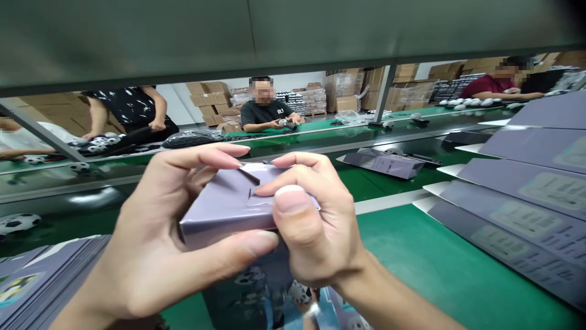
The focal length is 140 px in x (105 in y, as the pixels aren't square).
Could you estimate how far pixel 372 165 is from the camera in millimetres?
494

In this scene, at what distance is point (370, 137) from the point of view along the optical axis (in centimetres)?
122.0

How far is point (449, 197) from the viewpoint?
0.293m

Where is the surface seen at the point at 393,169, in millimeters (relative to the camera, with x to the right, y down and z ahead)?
(298, 29, 440)

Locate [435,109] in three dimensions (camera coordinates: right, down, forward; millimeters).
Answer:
(1559, -788, 1603)

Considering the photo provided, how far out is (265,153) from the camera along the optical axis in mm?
1538

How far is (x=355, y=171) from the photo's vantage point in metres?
0.512

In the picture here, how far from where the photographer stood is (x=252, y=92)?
1.092 meters

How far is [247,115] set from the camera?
1.193 m

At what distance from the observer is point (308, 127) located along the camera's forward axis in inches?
48.30

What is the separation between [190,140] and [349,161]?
1.048 metres

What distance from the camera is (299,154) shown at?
0.125 metres

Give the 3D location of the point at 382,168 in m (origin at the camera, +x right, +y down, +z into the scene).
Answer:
(0.277, 0.027, 0.467)

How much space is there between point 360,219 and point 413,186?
0.790 ft
